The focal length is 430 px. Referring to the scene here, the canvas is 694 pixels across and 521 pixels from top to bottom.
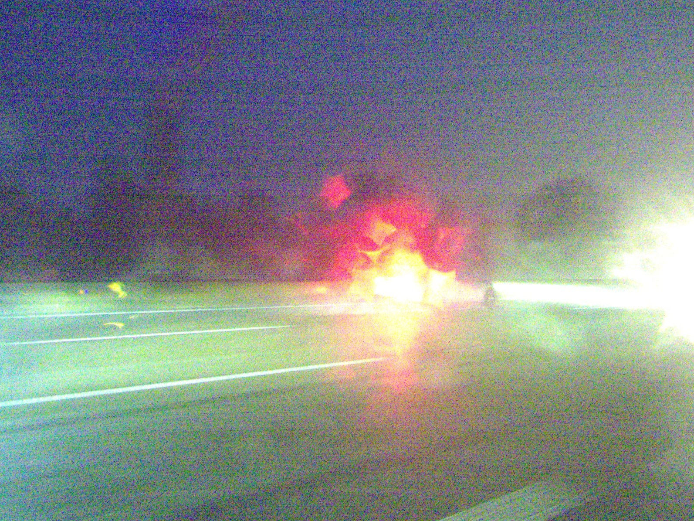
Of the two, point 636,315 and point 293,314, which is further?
point 636,315

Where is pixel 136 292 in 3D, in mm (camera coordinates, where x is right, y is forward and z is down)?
(-6305, 12618, 929)

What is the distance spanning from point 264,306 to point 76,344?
21.7 feet

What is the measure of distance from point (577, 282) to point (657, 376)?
70.0 feet

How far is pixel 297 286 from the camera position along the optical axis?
1549 cm

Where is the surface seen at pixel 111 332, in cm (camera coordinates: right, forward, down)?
(-467, 831, 136)

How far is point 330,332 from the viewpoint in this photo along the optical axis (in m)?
8.90

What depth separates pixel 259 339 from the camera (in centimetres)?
778

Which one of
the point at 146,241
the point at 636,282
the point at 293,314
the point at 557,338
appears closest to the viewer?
the point at 557,338

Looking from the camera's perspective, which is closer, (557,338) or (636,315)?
(557,338)

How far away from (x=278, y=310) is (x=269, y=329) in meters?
2.87

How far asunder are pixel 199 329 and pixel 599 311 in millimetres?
12213

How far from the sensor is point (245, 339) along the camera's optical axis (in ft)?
25.8

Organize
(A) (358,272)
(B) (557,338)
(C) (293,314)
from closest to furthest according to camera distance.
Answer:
(B) (557,338), (C) (293,314), (A) (358,272)

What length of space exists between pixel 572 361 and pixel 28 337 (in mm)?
9249

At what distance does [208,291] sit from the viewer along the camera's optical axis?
13.7m

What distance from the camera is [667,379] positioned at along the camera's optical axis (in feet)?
19.4

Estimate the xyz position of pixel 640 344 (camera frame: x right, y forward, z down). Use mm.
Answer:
(5659, 8505, 1558)

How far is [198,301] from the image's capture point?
44.1 feet

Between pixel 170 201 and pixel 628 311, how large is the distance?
15137mm

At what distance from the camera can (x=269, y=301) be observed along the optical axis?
14506mm

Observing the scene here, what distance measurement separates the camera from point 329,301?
14.6 metres

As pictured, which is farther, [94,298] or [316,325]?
[94,298]
